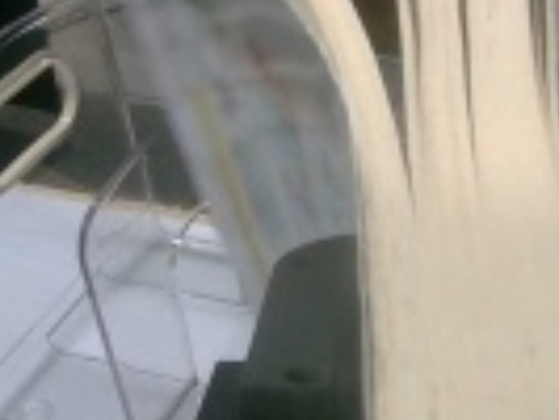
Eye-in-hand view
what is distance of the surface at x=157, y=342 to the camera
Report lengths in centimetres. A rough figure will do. 38 cm
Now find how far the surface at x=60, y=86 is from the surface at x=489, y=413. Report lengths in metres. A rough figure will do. 0.37 m
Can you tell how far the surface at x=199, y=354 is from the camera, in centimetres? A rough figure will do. 43 cm
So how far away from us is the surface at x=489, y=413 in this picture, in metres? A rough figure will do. 0.08 m
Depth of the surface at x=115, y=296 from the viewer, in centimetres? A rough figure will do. 34 cm
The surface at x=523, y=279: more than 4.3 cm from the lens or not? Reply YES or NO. YES
